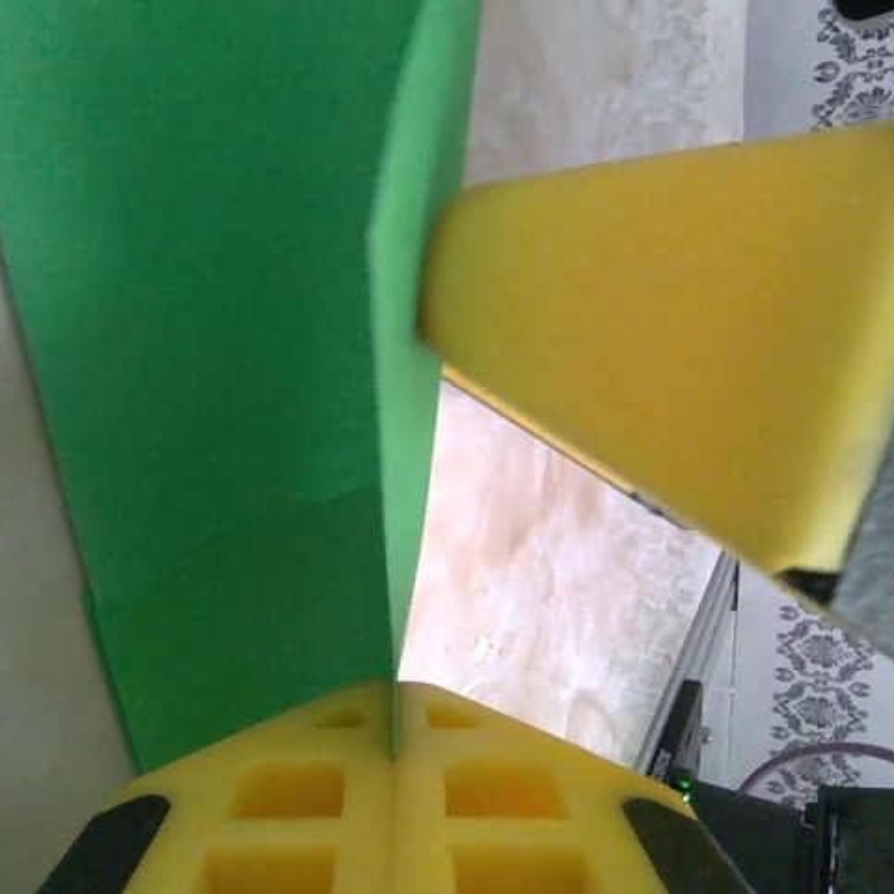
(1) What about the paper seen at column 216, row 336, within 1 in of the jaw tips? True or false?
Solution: False.
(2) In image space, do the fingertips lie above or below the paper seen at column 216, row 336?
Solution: Below.
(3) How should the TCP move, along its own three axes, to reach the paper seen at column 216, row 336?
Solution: Left 0.8 in, then up 1.8 in, then forward 0.6 in.
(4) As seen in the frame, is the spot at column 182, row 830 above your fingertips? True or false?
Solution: False.
